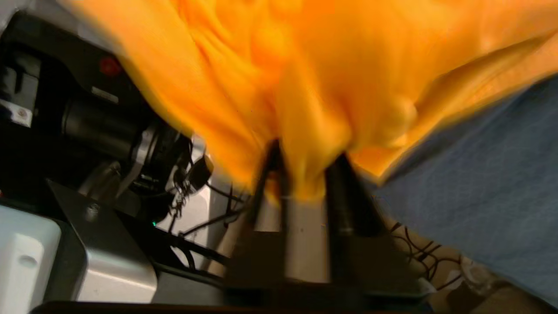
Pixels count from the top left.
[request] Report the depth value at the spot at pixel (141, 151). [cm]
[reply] 54.5 cm
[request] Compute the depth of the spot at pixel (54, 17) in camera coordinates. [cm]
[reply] 39.3 cm
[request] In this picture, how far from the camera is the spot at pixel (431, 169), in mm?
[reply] 163 mm
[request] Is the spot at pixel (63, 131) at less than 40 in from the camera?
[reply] yep
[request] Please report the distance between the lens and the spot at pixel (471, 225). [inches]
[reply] 7.9 in
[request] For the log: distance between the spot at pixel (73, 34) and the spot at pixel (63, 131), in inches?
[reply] 7.4 in
